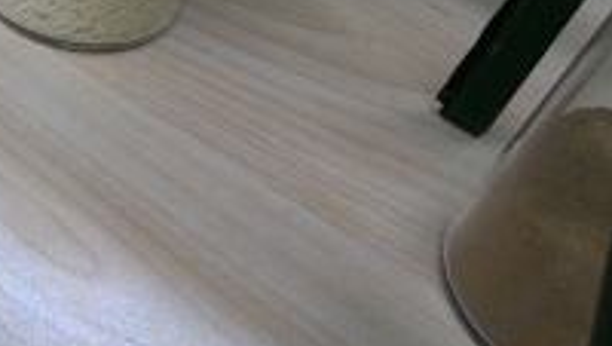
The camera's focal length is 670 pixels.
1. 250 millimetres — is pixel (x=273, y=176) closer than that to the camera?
yep
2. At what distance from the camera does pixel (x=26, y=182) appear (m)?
The camera is 0.138 metres from pixel (x=26, y=182).
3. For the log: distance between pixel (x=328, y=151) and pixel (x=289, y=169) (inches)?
They're about 0.6 inches apart.
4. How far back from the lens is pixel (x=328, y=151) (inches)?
7.0 inches from the camera.
